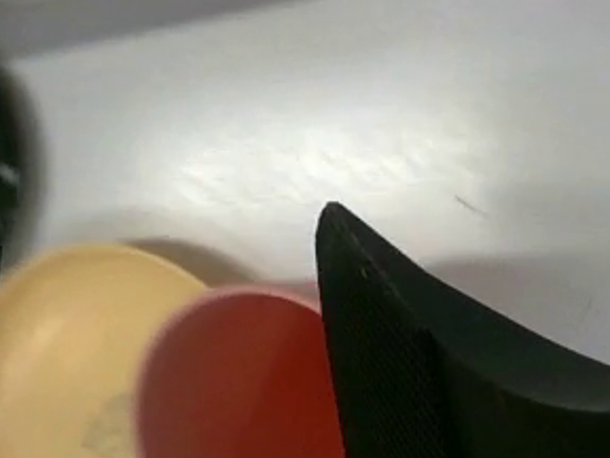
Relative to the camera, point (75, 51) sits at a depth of 415 mm.
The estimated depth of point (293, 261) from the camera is 375 mm.
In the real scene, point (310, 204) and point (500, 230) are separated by 80 mm, point to point.
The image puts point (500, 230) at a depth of 340 mm.
